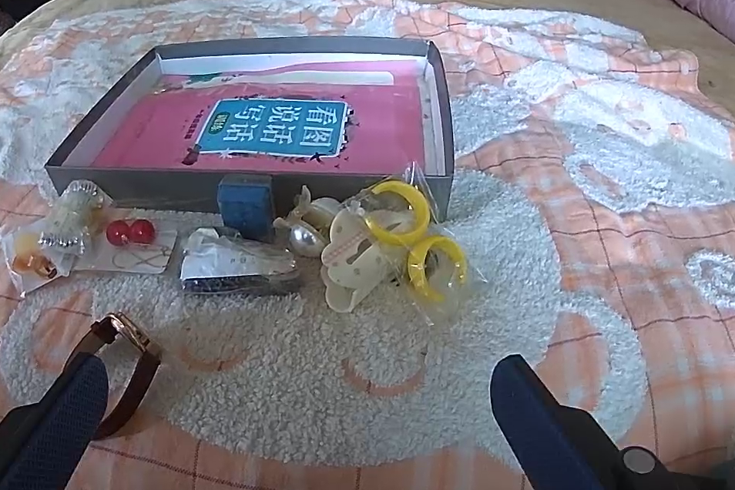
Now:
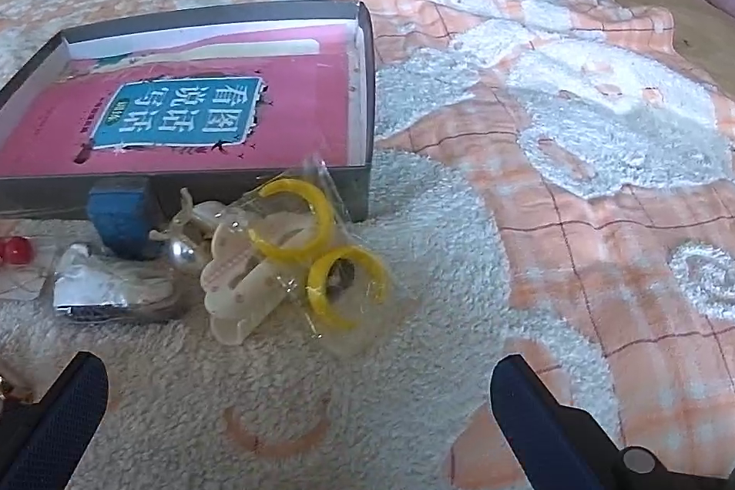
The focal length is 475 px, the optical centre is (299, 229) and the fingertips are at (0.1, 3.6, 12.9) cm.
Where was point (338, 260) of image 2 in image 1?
[430, 248]
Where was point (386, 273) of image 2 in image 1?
[466, 261]
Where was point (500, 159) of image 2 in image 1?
[550, 179]
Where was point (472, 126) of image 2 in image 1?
[527, 151]
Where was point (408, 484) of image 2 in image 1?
[489, 418]
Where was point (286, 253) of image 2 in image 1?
[393, 238]
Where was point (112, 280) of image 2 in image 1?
[244, 255]
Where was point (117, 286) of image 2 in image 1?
[249, 260]
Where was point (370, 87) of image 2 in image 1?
[446, 115]
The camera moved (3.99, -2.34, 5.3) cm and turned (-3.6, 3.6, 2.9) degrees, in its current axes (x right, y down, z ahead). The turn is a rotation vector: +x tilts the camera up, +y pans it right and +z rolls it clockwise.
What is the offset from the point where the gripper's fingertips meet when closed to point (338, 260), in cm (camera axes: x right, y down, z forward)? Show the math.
Match in image 1: (430, 248)
Lens distortion: small
With the camera's turn undone = (430, 248) rotated by (3.6, -3.6, -2.9) degrees = (398, 212)
Parallax in x = 398 - 338 = 60 px
Pixels from centre = 398 - 299 = 99 px
Depth = (focal length · move right - pixels from centre · move ahead) / parallax = (475 · 3.99 - 99 · 5.3) / 60 = (1895.25 - 524.7) / 60 = 1370.55 / 60 = 22.8 cm
Right of the camera = (x - centre x) · depth / focal length = (338 - 299) · 22.8 / 475 = 1.9 cm
Down from the camera = (y - centre y) · depth / focal length = (260 - 229) · 22.8 / 475 = 1.5 cm
Offset = (right, down, depth) - fingertips = (1.9, 1.5, 22.8) - (0.1, 3.6, 12.9) = (1.8, -2.1, 9.9) cm
Would the fingertips close on that exact spot? no
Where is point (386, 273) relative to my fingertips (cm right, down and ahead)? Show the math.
Match in image 1: (466, 261)
Lens distortion: small
With the camera's turn undone = (466, 261) rotated by (3.6, -3.6, -2.9) degrees = (434, 223)
Parallax in y = 223 - 273 = -50 px
Pixels from centre = 223 - 229 = -6 px
Depth = (focal length · move down - pixels from centre · move ahead) / parallax = (475 · (-2.34) - (-6) · 5.3) / (-50) = (-1111.5 - (-31.8)) / (-50) = -1079.7 / (-50) = 21.6 cm
Right of the camera = (x - centre x) · depth / focal length = (386 - 299) · 21.6 / 475 = 4.0 cm
Down from the camera = (y - centre y) · depth / focal length = (273 - 229) · 21.6 / 475 = 2.0 cm
Offset = (right, down, depth) - fingertips = (4.0, 2.0, 21.6) - (0.1, 3.6, 12.9) = (3.9, -1.6, 8.7) cm
Would the fingertips close on that exact spot? no
